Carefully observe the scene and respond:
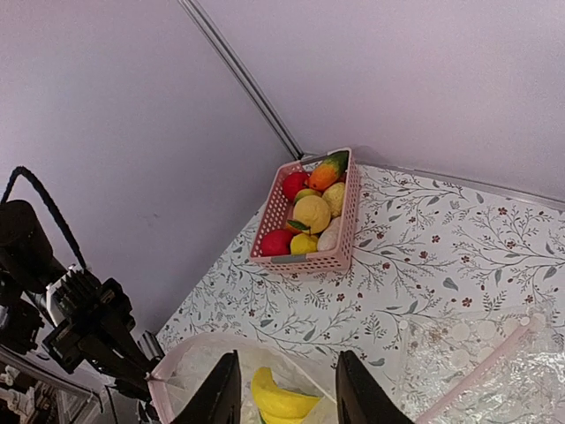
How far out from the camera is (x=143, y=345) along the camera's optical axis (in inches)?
29.44

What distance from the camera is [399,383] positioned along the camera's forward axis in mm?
389

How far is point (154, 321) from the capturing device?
796 mm

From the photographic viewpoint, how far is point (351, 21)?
0.453 meters

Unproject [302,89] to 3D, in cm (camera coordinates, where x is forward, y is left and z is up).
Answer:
(70.6, -4.6, 29.9)

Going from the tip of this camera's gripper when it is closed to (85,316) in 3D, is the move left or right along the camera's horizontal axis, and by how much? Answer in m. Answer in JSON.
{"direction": "left", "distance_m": 0.181}

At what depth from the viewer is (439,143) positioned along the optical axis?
0.551 meters

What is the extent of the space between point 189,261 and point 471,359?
737 millimetres

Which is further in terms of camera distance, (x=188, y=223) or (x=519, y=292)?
(x=188, y=223)

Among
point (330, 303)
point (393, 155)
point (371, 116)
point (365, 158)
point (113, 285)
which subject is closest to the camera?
point (113, 285)

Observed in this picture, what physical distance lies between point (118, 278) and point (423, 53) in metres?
0.851

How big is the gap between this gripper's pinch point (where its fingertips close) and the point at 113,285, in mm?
236

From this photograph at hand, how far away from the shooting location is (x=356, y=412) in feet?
0.211

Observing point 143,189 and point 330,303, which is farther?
point 143,189

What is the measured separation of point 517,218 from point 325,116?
0.509m

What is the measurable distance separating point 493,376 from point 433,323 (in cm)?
13.7

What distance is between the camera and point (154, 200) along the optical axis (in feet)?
2.390

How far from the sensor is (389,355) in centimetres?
42.9

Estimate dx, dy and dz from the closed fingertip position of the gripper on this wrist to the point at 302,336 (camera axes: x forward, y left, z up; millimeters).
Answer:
(444, -34, -187)

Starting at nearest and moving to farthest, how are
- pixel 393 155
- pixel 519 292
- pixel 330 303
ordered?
pixel 519 292, pixel 330 303, pixel 393 155

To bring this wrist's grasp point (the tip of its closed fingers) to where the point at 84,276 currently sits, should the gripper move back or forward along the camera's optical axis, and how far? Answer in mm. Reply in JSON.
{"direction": "forward", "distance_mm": 84}

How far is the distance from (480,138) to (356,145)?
34.0 centimetres

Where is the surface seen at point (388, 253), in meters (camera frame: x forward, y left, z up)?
(0.556, -0.203, -0.084)

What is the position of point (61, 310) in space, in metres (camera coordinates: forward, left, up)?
(0.162, 0.155, -0.070)

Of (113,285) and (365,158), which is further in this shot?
(365,158)

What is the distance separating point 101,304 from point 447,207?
1.941 feet

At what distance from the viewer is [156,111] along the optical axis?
0.678m
